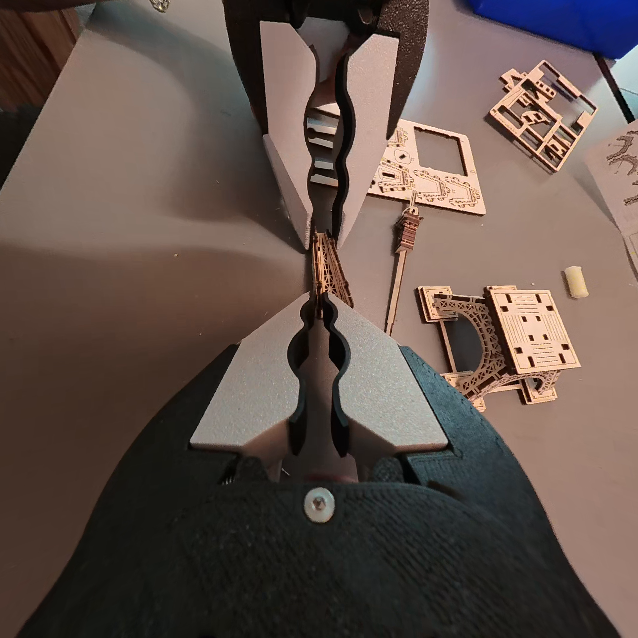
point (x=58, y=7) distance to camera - 188 millimeters
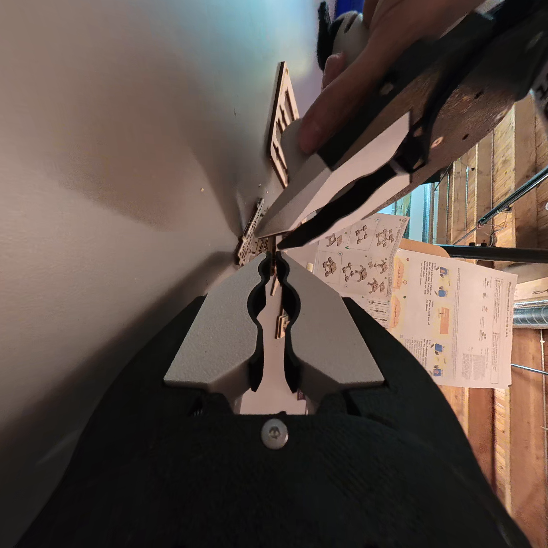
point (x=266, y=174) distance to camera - 190 millimeters
